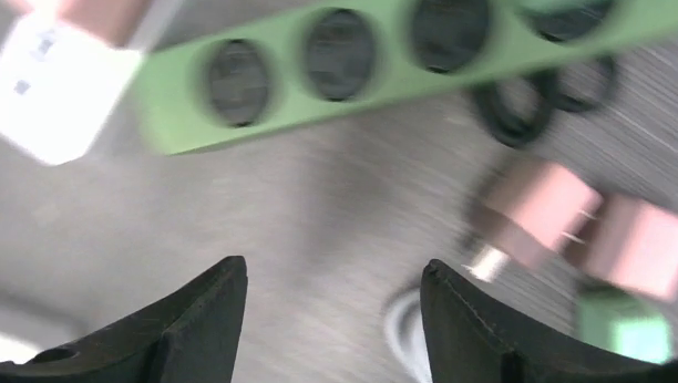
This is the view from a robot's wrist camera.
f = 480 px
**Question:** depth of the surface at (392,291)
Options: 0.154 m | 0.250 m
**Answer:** 0.250 m

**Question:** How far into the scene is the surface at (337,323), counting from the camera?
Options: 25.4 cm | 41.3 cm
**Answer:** 25.4 cm

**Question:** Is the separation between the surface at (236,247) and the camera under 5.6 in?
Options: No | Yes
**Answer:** No

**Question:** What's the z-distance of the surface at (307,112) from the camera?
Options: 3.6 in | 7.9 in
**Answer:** 7.9 in

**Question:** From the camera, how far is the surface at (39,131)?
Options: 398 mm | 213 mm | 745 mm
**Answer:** 213 mm

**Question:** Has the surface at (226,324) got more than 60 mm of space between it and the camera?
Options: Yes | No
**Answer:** Yes

